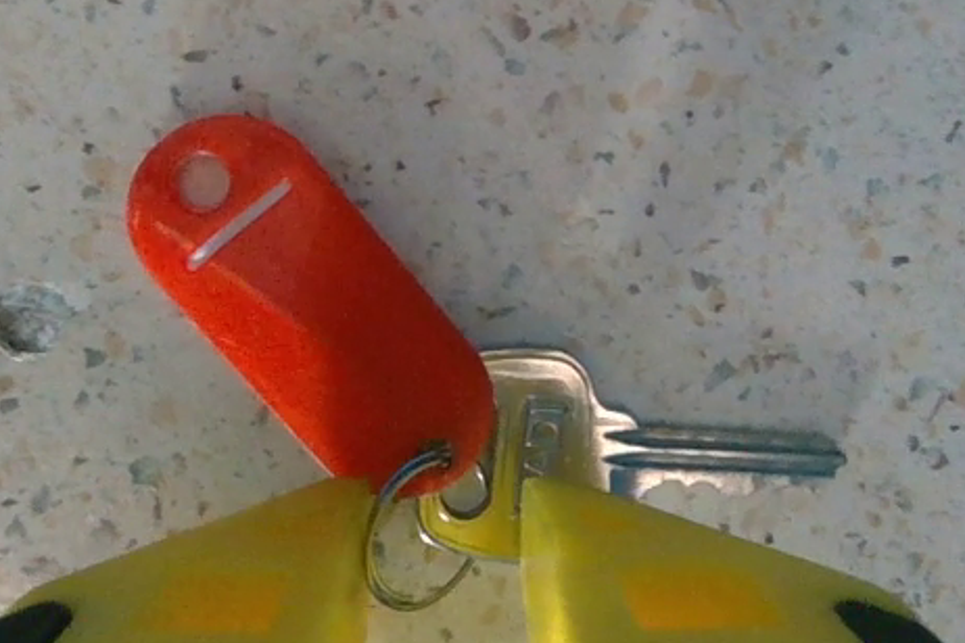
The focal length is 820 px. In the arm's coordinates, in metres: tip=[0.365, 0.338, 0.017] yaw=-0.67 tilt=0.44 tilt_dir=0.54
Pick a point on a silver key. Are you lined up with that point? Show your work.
Silver key: pixel (640, 445)
Spot straight below the gripper: (442, 507)
Error right in the picture ≈ 0.023 m
Error up in the picture ≈ 0.006 m
Picture right, in the arm's axes = (cos(yaw), sin(yaw)) = (cos(-0.67), sin(-0.67)) = (0.784, -0.621)
Picture up, in the arm's axes = (-sin(yaw), cos(yaw)) = (0.621, 0.784)
Move = error right × picture right + error up × picture up = 0.023 × (0.784, -0.621) + 0.006 × (0.621, 0.784) = (0.022, -0.010) m
New position = tip + move = (0.365, 0.338) + (0.022, -0.010) = (0.387, 0.328) m
Length of the move = √(0.022² + (-0.010)²) = 0.024 m
Lined up (within 0.02 m)? 0.024 ≥ 0.02, so no
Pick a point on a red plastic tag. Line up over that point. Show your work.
Red plastic tag: pixel (310, 310)
Spot straight below the gripper: (442, 507)
Error right in the picture ≈ -0.016 m
Error up in the picture ≈ 0.025 m
Picture right, in the arm's axes = (cos(yaw), sin(yaw)) = (cos(-0.67), sin(-0.67)) = (0.784, -0.621)
Picture up, in the arm's axes = (-sin(yaw), cos(yaw)) = (0.621, 0.784)
Move = error right × picture right + error up × picture up = -0.016 × (0.784, -0.621) + 0.025 × (0.621, 0.784) = (0.003, 0.030) m
New position = tip + move = (0.365, 0.338) + (0.003, 0.030) = (0.368, 0.368) m
Length of the move = √(0.003² + 0.030²) = 0.030 m
Already lined up (within 0.02 m)? 0.030 ≥ 0.02, so no
